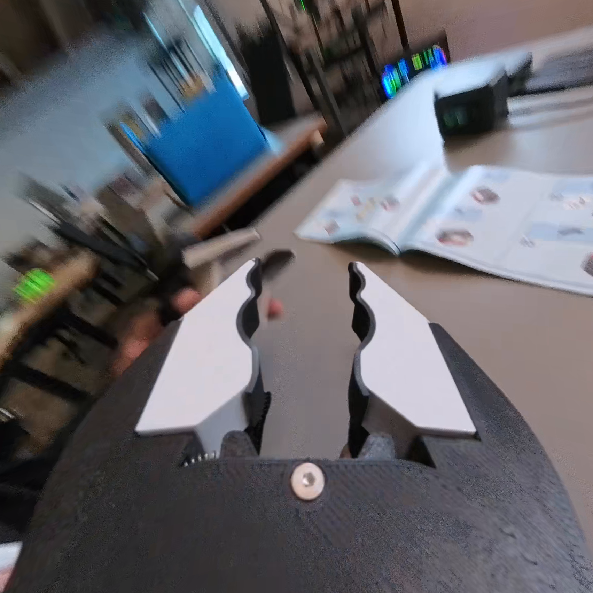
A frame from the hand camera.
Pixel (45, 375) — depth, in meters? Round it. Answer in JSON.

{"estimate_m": 1.8}

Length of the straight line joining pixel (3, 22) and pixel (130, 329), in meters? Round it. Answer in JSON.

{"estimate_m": 4.7}

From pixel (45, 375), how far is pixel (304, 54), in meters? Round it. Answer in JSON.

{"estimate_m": 3.0}

